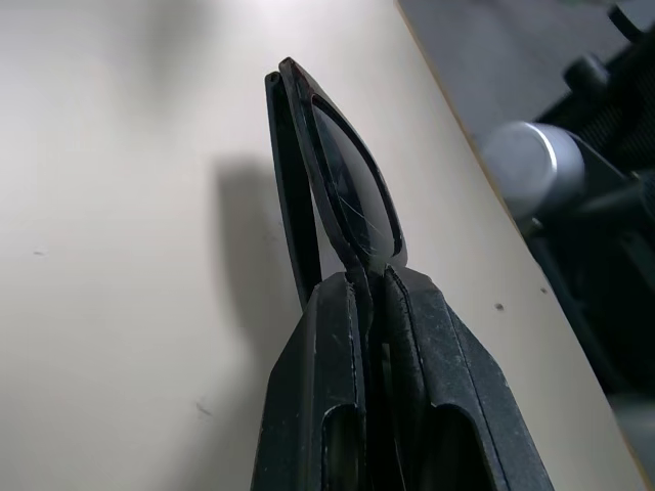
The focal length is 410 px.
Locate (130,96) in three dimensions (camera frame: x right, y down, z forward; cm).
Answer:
(-6.9, -5.4, 14.2)

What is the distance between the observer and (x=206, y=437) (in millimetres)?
99

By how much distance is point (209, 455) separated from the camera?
97 millimetres

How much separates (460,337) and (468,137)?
12.6 centimetres

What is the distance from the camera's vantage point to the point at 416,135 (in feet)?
0.537

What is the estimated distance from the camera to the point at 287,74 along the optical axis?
0.368 ft

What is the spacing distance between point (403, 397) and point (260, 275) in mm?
67

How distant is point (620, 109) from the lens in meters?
0.428

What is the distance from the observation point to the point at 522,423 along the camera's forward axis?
0.058 meters

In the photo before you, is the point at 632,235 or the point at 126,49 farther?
the point at 632,235

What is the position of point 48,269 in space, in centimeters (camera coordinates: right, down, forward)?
(-7.6, 0.6, 11.0)

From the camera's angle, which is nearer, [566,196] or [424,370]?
[424,370]

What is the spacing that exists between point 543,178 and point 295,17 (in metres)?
0.221

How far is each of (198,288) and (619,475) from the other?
0.135 m

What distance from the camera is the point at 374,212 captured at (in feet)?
0.371

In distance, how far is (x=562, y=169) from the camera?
0.297 m

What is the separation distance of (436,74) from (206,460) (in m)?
0.179

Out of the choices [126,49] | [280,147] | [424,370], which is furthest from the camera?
[126,49]

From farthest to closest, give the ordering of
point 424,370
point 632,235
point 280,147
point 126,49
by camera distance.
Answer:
point 632,235 > point 126,49 > point 280,147 > point 424,370

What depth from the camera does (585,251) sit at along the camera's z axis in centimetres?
28.8

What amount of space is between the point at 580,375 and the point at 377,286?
8.8cm

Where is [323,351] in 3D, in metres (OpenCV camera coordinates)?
(0.000, 0.017, 0.066)

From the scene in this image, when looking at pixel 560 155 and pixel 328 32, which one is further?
pixel 560 155
